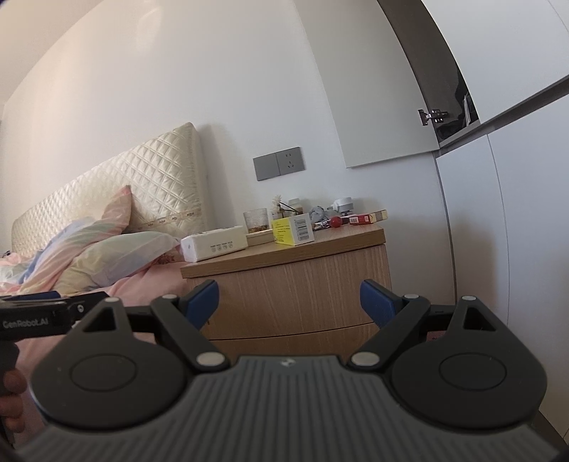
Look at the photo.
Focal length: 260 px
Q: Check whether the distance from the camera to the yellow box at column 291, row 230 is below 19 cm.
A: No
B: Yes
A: A
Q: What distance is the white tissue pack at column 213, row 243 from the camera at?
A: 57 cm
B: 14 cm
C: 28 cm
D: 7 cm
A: A
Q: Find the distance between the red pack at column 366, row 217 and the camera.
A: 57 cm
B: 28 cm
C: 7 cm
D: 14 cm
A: A
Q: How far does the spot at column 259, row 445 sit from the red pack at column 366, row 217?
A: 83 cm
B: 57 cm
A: B
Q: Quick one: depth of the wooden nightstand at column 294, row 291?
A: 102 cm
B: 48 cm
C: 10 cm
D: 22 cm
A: B
